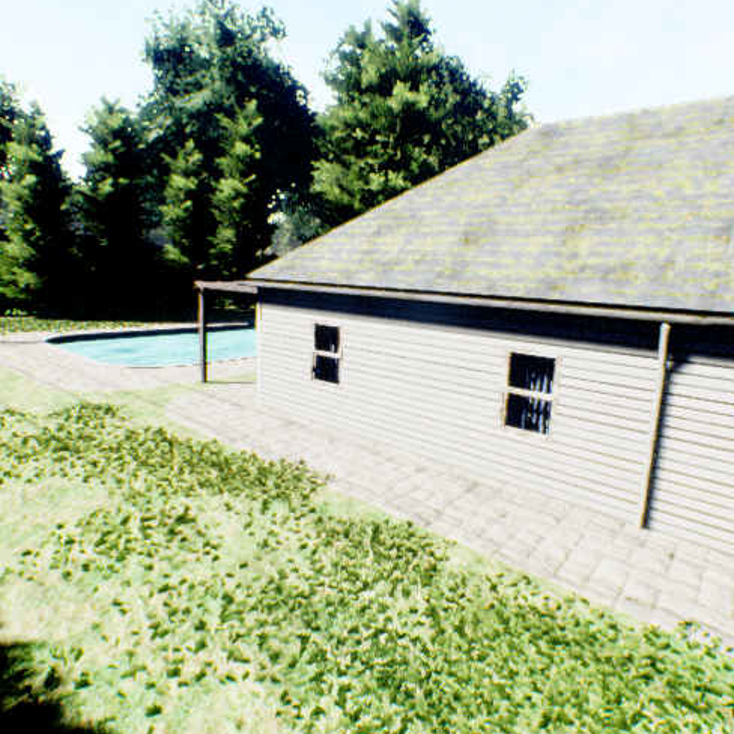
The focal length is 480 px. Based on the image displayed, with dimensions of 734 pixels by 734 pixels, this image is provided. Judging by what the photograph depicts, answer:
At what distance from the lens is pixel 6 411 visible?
1201 cm

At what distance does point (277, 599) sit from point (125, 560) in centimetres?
216

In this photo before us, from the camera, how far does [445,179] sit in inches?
488

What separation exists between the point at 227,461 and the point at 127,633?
4.43 meters

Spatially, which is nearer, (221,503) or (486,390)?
(221,503)

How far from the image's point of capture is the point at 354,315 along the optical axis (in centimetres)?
1085

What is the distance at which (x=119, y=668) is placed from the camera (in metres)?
4.64

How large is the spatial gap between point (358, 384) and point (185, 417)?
14.7ft

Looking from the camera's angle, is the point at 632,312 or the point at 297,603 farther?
the point at 632,312

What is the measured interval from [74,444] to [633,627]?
10078 mm

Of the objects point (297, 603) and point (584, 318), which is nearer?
point (297, 603)

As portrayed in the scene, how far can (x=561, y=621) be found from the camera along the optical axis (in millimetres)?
5380

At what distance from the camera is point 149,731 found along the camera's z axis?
3.99m

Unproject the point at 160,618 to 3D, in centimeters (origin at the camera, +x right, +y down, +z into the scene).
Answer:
(-219, 268, 528)

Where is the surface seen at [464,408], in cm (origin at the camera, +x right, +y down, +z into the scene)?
(190, 79, 932)

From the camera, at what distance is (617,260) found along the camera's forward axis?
7744 mm

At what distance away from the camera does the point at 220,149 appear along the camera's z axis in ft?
148

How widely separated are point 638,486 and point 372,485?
4352 mm

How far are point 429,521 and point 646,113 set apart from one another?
34.6 ft

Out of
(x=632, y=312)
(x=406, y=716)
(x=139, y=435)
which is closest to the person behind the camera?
(x=406, y=716)

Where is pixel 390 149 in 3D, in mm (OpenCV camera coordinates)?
(1947, -17722, 38712)

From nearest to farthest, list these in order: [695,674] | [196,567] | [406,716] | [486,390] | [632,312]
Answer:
[406,716], [695,674], [196,567], [632,312], [486,390]

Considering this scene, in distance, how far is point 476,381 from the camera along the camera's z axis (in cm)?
907
